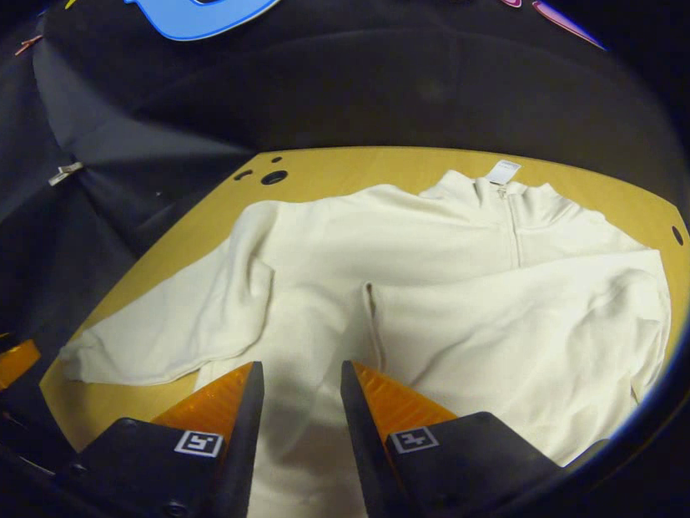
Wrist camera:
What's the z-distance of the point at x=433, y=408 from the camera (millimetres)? Close to 92 millimetres.
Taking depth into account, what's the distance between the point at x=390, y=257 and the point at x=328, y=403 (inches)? About 6.9 inches, straight-line.
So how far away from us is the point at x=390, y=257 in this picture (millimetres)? 286 millimetres from the camera.
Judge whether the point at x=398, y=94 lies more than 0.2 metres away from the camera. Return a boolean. True
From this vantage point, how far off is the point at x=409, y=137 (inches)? About 17.7 inches from the camera.
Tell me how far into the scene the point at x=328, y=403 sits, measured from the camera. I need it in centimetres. Estimated at 17.5 centimetres.
